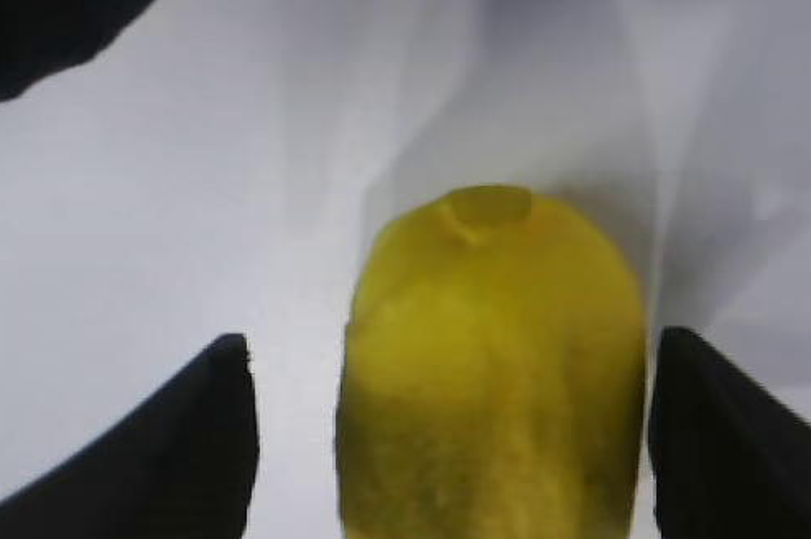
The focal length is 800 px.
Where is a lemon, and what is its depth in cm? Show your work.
Pixel: (492, 410)
Endpoints: (338, 413), (642, 413)
Span in the image = 642 - 338 = 304 px
Real span ~ 3.9 cm
Depth = focal length * real span / span in the image = 800 * 3.9 / 304 = 10.3 cm
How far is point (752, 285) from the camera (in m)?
0.125
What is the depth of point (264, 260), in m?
0.148
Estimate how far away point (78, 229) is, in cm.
15.8
